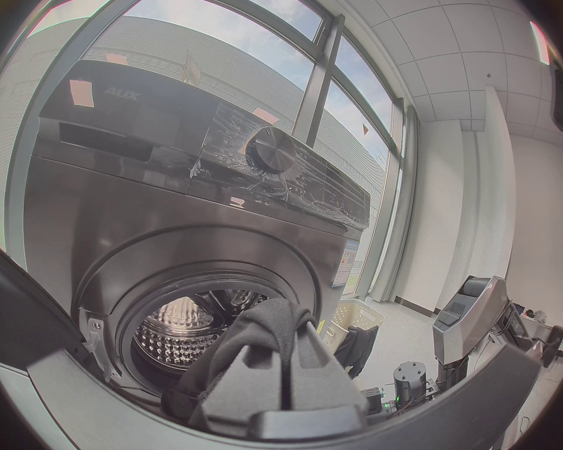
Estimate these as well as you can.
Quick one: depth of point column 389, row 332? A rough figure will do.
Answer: ~1114 mm
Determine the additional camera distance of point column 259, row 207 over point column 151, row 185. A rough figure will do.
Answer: ~71 mm
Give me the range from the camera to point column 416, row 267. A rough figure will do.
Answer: ~1676 mm
